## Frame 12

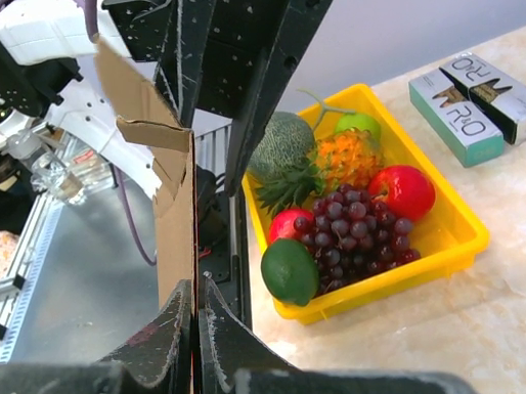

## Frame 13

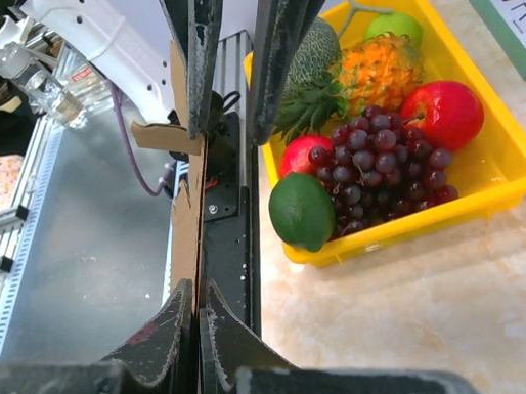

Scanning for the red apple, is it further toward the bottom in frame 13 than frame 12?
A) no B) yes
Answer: A
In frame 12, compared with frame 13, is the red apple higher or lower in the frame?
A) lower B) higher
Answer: A
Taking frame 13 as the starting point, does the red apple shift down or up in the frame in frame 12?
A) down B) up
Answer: A
